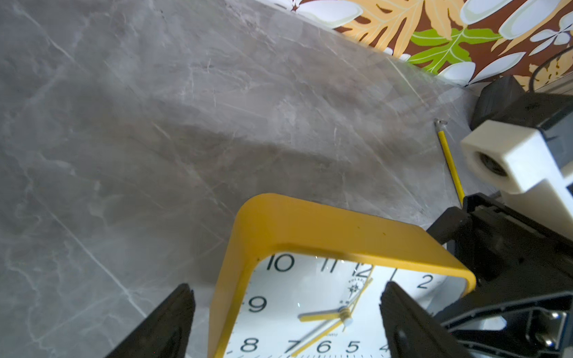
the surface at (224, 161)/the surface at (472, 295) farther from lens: the surface at (224, 161)
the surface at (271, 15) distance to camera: 0.323 m
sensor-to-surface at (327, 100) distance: 0.324 m
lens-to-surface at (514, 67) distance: 0.535 m
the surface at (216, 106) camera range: 0.246 m
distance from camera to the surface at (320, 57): 0.345 m
